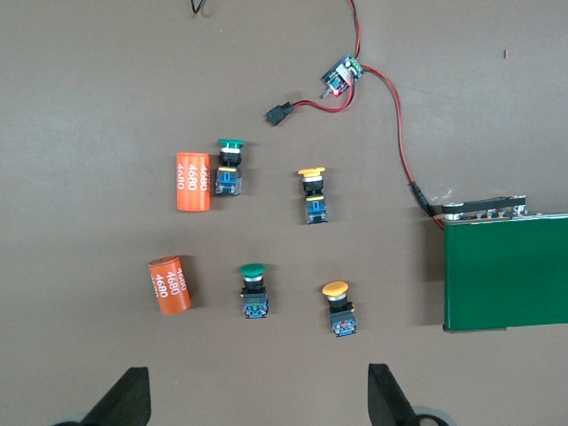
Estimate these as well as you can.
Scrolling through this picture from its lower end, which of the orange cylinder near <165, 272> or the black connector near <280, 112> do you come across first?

the orange cylinder

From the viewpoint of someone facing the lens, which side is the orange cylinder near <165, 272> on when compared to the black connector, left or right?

right

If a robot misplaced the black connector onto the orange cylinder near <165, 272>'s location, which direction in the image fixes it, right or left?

right

